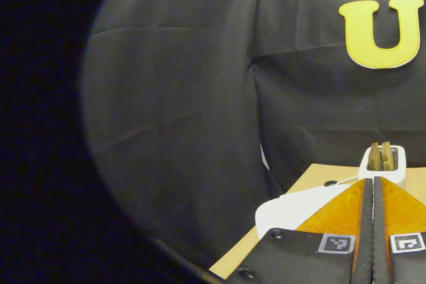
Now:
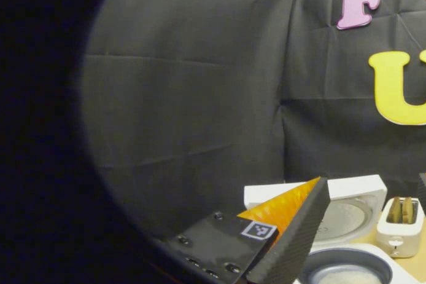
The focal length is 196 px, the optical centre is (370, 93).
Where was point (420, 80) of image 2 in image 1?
[390, 25]
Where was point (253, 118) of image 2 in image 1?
[225, 78]
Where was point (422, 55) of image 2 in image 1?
[391, 3]
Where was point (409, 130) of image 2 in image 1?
[381, 75]
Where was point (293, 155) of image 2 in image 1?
[266, 113]
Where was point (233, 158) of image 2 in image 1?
[207, 121]
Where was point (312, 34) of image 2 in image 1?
out of view
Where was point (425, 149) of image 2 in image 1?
[399, 94]
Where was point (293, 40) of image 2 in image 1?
[263, 1]
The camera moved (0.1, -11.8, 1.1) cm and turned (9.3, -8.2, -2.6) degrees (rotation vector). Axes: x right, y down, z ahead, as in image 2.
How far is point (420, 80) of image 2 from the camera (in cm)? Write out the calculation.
In image 1: (390, 25)
Lens distortion: too large to triangulate
Estimated depth: about 77.9 cm
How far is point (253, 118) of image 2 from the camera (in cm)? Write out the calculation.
In image 1: (225, 78)
Lens distortion: too large to triangulate
Estimated depth: about 83.0 cm
